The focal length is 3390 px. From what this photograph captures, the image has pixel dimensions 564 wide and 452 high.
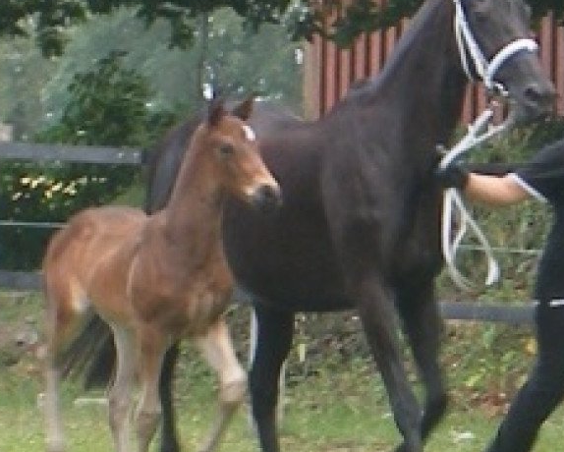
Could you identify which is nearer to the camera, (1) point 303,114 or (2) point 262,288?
(2) point 262,288

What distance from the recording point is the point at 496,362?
893 inches

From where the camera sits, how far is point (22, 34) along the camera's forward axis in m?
26.5

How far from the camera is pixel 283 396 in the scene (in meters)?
20.9

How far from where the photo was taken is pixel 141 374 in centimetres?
1417

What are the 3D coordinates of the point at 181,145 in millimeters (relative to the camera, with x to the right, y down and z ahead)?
(-508, -404, 17106)

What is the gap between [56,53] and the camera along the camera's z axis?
27.7 meters

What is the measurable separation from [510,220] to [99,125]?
568cm

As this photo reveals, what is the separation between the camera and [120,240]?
606 inches

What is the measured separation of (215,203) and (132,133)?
593 inches

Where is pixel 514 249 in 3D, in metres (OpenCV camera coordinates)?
(1.66, 0.16, 24.18)

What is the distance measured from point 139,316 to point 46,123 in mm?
20971

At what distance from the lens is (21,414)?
20.6 meters

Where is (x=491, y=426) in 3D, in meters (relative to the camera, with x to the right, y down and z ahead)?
(1.22, 1.17, 19.76)

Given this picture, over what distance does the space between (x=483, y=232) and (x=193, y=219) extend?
10418 millimetres

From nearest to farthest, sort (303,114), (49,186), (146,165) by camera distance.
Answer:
(146,165)
(49,186)
(303,114)

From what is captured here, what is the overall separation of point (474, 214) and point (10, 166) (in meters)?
5.37

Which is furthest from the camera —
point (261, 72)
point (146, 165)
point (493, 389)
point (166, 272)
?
point (261, 72)

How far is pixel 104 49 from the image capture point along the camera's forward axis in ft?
232

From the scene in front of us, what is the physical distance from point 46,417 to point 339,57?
75.5 ft

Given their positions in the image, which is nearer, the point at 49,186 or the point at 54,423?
the point at 54,423

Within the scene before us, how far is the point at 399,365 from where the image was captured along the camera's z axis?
14.4 metres

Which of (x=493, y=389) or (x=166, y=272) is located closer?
(x=166, y=272)
